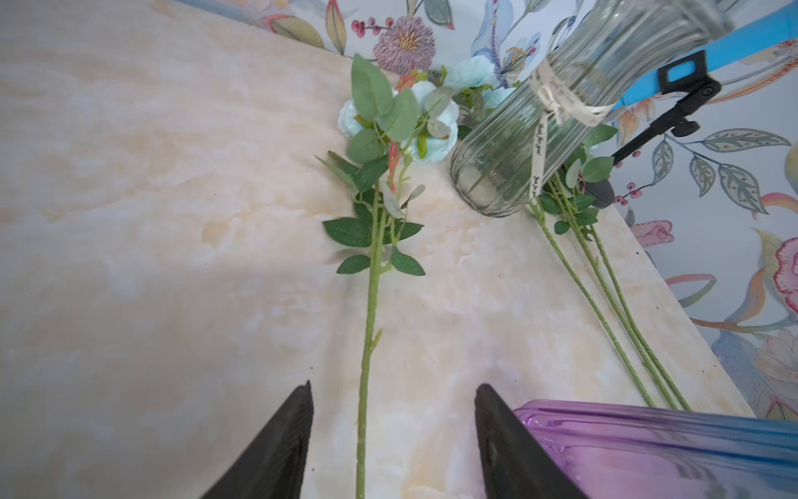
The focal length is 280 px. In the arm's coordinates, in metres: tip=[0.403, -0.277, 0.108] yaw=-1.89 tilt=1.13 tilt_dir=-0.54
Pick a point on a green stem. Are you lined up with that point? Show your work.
Green stem: pixel (536, 208)
Spot straight below the gripper: (326, 423)
Error right in the image: about 0.236 m
Error up in the image: about 0.230 m
Image right, in the arm's axes = (cos(yaw), sin(yaw)) = (cos(-1.89), sin(-1.89)) = (-0.314, -0.949)
Image up, in the arm's axes = (-sin(yaw), cos(yaw)) = (0.949, -0.314)
Move = error right * image right + error up * image up = 0.236 * (-0.314, -0.949) + 0.230 * (0.949, -0.314) = (0.144, -0.296) m
Target = tip + move = (0.403, -0.277) + (0.144, -0.296) = (0.547, -0.573) m
Length of the move = sqrt(0.144^2 + (-0.296)^2) = 0.329 m
Lined up (within 0.02 m)? 0.329 >= 0.02, so no
